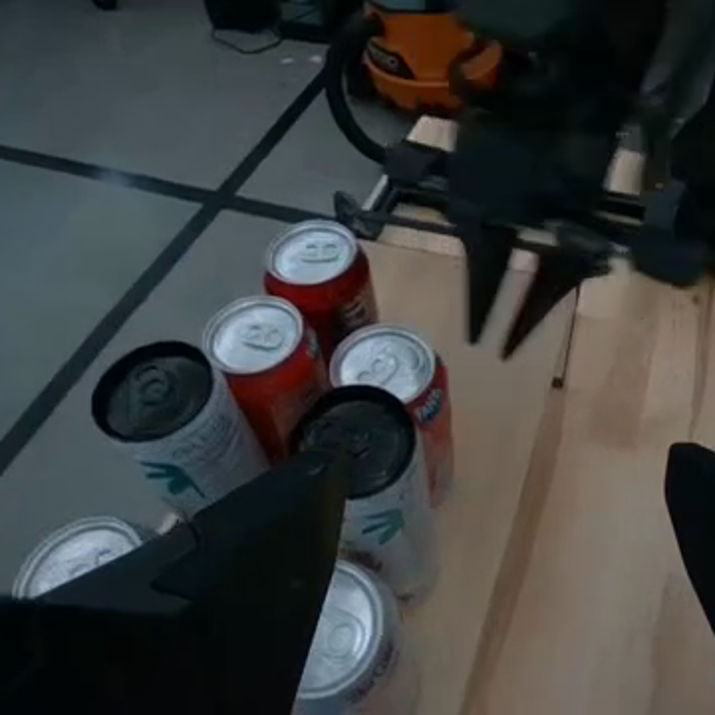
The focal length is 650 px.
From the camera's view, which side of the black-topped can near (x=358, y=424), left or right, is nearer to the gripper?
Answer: Right
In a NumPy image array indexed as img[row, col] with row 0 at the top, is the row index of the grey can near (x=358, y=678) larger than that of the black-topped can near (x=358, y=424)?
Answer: Yes
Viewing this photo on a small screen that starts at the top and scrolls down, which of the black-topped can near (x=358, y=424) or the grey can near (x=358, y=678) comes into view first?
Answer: The black-topped can
